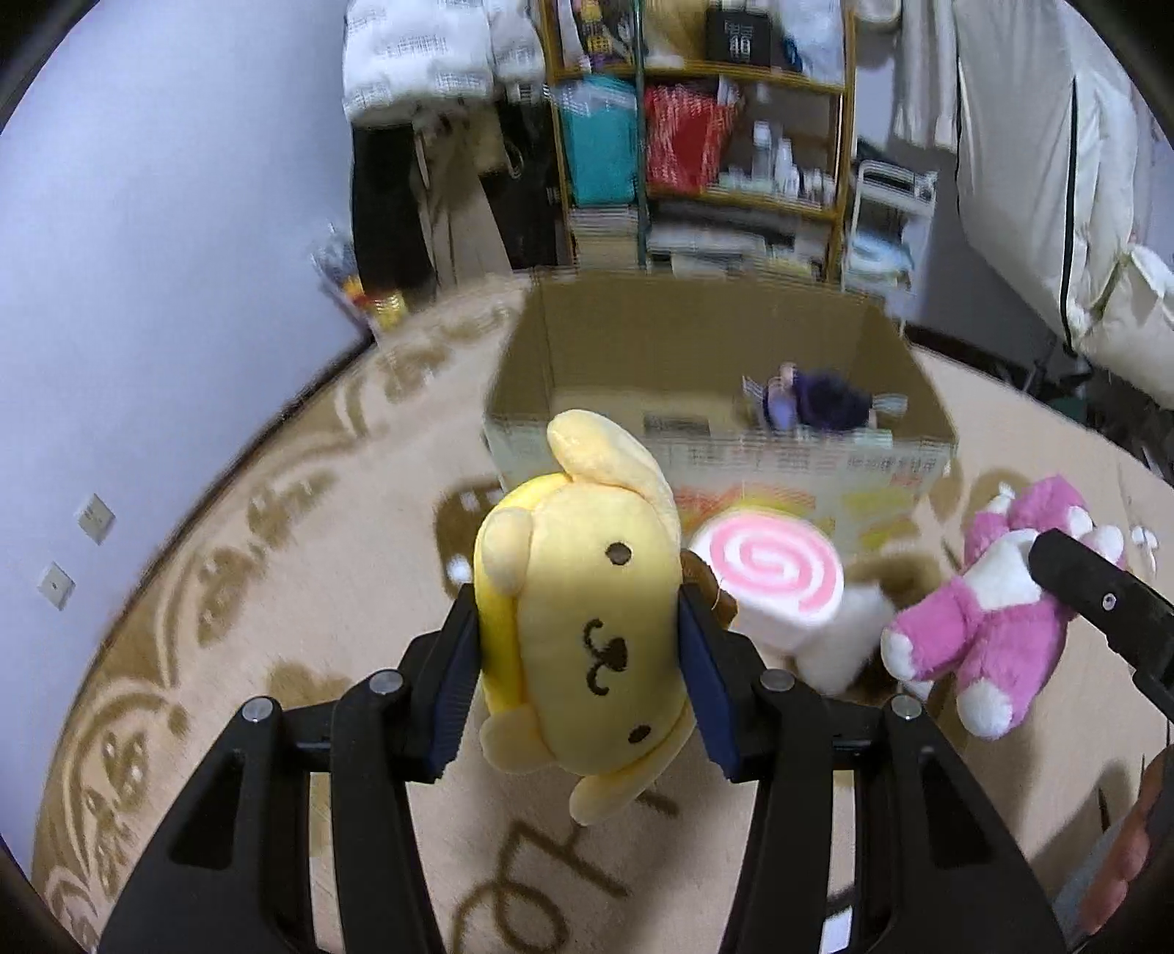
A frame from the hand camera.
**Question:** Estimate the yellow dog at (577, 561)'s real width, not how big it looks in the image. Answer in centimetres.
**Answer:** Something like 4.8 centimetres.

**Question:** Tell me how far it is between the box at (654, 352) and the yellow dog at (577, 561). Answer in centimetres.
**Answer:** Just about 24.8 centimetres.

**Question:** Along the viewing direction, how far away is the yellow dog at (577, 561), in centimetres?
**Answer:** It's 10.7 centimetres away.

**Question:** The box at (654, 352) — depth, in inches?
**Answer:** Roughly 12.6 inches.

